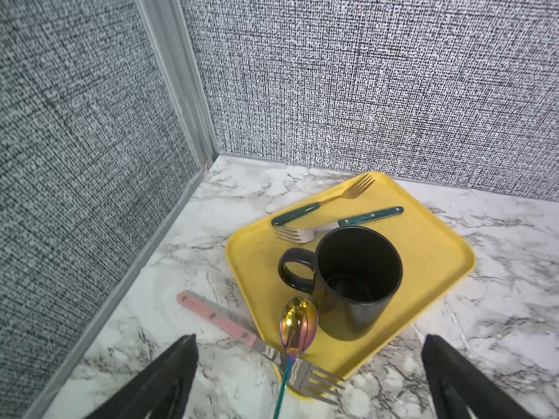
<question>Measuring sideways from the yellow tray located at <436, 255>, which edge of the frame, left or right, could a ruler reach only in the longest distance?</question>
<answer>Left</answer>
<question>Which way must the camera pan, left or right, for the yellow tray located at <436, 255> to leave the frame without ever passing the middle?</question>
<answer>Left</answer>
